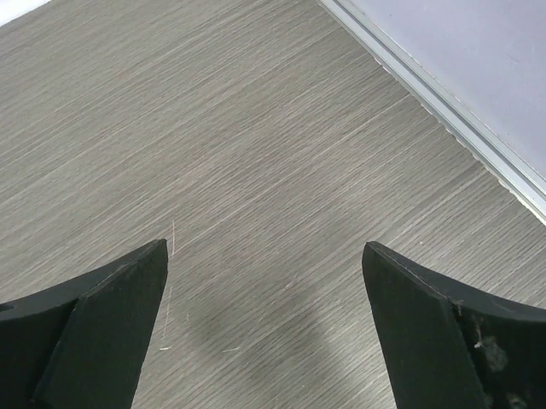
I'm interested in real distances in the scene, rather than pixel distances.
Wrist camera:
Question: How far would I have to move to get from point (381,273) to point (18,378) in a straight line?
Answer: roughly 11 centimeters

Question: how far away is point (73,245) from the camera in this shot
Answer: roughly 27 centimeters

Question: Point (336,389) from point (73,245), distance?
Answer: roughly 23 centimeters

